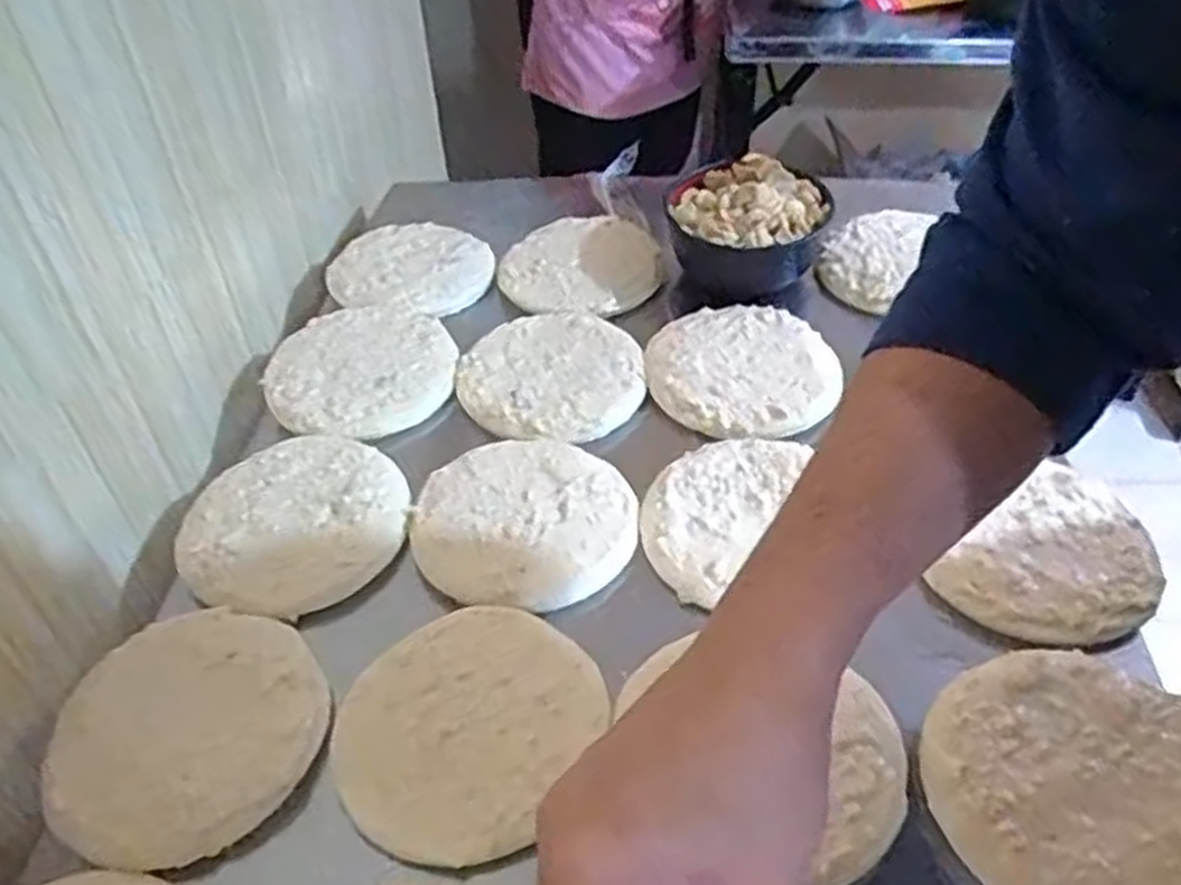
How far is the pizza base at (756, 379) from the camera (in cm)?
70.2
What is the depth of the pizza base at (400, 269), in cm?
82.0
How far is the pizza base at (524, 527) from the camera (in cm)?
59.4
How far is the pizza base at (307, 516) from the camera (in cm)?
59.5
